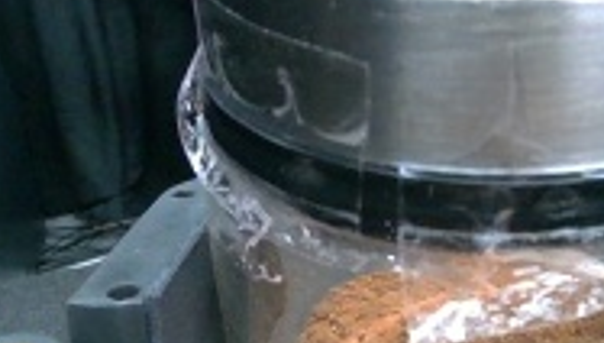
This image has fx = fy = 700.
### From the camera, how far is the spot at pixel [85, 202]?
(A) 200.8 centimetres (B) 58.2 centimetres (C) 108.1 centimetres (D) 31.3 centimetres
A

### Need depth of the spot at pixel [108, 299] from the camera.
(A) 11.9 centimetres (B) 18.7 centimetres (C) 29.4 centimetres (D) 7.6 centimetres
D

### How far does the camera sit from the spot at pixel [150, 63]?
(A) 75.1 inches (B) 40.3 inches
A

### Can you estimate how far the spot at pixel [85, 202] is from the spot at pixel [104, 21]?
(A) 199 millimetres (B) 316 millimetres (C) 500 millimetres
C

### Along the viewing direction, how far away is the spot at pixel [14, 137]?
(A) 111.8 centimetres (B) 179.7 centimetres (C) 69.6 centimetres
B

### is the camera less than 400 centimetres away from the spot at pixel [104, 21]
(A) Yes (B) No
A

